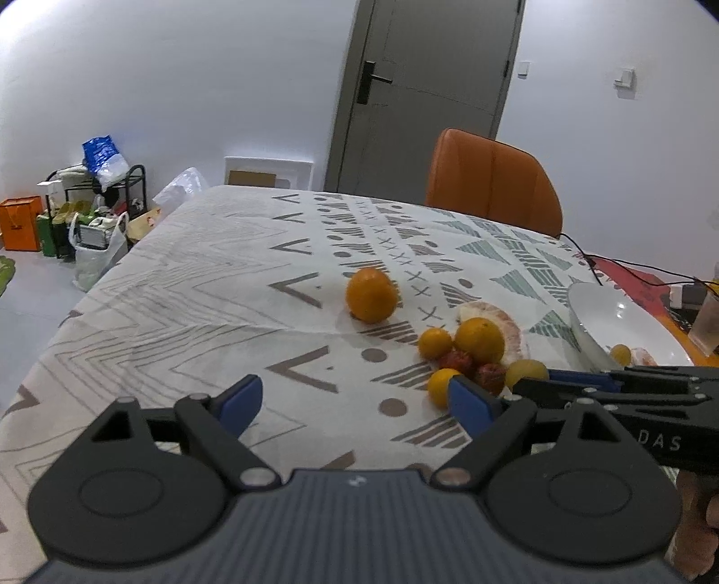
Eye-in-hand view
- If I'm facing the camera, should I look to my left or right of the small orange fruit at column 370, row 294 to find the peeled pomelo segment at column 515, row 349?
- Left
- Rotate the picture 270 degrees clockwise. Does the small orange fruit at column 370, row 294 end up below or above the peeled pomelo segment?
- Below
